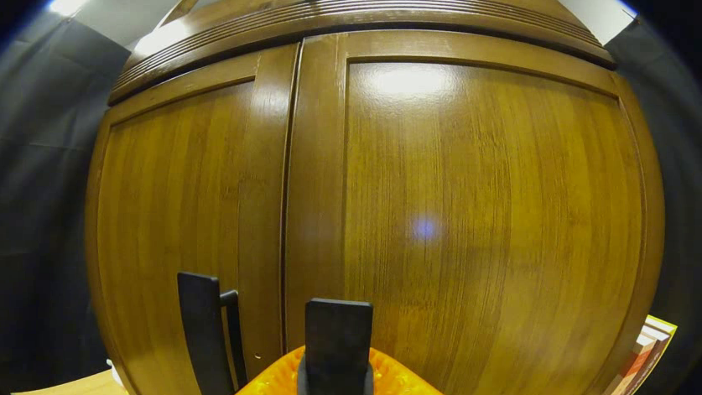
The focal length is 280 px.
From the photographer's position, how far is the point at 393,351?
14.2cm

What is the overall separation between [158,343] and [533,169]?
35.1 centimetres

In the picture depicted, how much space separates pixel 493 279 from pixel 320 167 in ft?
0.431

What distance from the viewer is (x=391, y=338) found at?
0.144 metres

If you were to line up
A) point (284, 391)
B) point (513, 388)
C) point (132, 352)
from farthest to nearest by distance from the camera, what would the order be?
point (132, 352)
point (513, 388)
point (284, 391)

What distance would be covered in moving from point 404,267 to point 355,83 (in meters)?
0.138

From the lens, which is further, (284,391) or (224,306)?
(224,306)

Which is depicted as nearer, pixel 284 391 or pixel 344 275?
pixel 284 391

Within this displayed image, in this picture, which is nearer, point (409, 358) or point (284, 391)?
point (284, 391)

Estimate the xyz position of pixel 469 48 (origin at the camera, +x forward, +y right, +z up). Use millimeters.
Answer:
(151, 85, 124)

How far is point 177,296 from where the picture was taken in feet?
0.587

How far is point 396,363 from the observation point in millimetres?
106

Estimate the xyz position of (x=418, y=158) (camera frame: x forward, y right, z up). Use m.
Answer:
(0.154, 0.040, 0.027)

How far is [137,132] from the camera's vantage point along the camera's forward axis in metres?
0.213

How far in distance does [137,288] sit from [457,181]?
29.8 centimetres

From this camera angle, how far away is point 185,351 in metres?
0.168

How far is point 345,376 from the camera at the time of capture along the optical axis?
102mm

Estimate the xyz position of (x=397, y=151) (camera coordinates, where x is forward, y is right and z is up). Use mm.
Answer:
(157, 28, 32)

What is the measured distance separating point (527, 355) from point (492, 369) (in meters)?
0.026

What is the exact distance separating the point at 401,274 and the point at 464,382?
4.05 inches

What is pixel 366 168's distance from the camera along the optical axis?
0.526ft

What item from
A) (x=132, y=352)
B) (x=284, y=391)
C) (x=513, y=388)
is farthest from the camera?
(x=132, y=352)

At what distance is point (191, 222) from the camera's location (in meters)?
0.186
